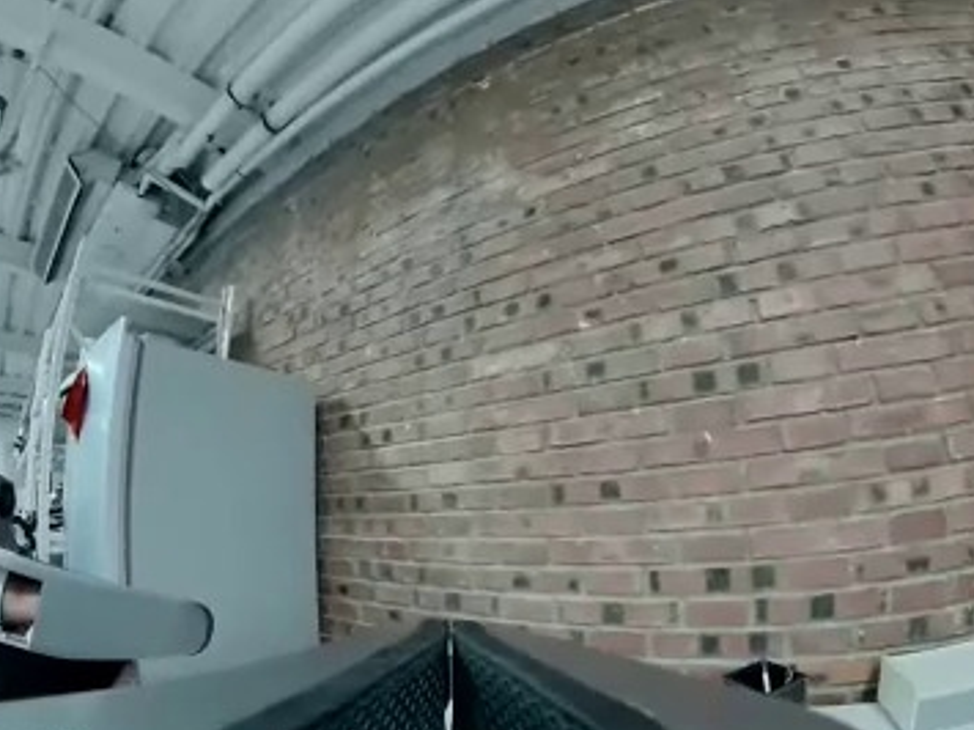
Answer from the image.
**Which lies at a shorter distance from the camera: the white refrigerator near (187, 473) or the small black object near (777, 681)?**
In the comparison between the white refrigerator near (187, 473) and the small black object near (777, 681), the closer to the camera is the small black object.

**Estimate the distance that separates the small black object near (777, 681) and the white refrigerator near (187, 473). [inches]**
The estimated distance from the white refrigerator near (187, 473) to the small black object near (777, 681) is 44.2in.

